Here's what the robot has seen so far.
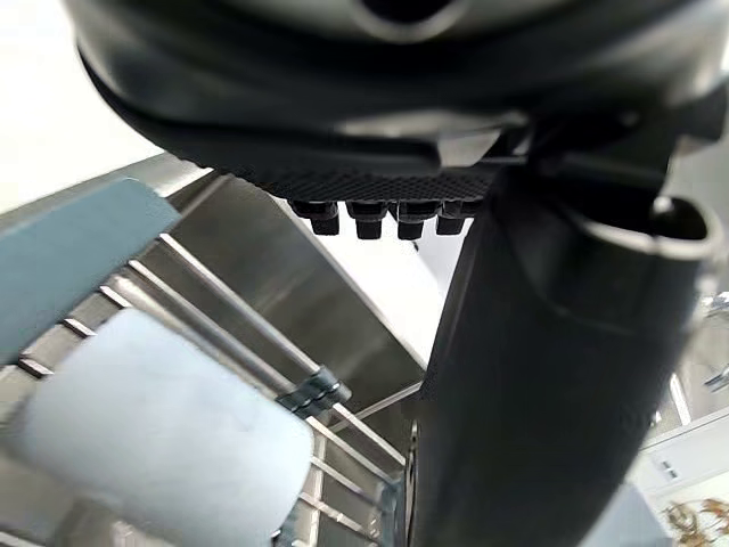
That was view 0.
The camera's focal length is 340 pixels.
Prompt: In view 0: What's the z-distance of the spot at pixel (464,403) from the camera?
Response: 6 centimetres

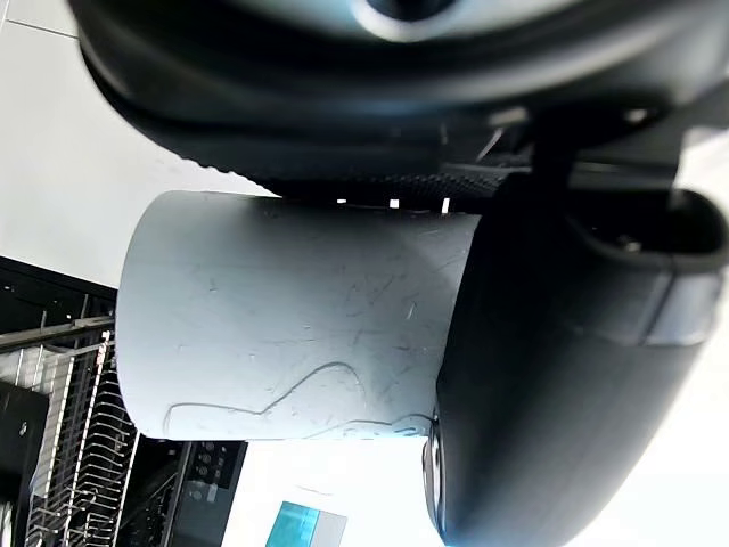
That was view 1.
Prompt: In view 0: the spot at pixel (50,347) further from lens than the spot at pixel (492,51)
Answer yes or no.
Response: yes

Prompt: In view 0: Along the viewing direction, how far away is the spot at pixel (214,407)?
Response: 17 centimetres

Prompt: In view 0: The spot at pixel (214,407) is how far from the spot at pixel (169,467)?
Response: 3 centimetres

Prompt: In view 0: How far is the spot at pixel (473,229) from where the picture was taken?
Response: 6 centimetres

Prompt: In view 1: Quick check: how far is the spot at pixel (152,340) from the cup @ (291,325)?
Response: 3 centimetres

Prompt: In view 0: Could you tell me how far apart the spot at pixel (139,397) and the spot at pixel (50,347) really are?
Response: 4 centimetres

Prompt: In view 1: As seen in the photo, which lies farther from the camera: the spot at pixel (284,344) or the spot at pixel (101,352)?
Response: the spot at pixel (101,352)

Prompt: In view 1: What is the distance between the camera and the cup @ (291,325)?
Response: 8 centimetres

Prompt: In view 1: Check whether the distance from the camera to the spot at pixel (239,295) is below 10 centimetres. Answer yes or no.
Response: yes

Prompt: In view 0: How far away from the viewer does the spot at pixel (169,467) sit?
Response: 15 centimetres

